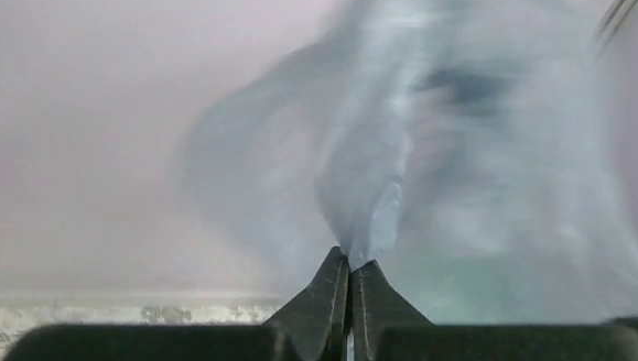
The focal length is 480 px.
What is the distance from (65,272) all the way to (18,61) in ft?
1.042

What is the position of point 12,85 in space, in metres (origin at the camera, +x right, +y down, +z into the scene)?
(-0.336, -0.105, 0.551)

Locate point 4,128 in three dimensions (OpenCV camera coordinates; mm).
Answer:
(-358, -60, 573)

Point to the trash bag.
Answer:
(465,142)

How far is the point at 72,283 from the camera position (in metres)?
0.728

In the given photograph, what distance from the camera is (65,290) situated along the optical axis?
73.0 cm

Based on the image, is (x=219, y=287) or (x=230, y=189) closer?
(x=230, y=189)

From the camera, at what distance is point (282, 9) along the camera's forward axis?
0.615 meters

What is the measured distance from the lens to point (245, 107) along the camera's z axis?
0.671 metres

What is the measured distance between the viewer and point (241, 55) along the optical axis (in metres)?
0.629

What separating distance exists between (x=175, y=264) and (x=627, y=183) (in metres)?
0.784

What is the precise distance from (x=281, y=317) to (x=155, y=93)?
578 mm

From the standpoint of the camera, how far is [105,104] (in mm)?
600

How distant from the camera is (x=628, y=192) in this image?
30.68 inches

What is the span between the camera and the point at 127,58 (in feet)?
1.904

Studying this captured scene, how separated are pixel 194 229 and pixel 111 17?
0.336m

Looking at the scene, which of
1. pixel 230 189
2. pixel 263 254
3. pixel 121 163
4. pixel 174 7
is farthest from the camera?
pixel 263 254

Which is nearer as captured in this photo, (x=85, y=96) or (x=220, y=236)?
(x=85, y=96)
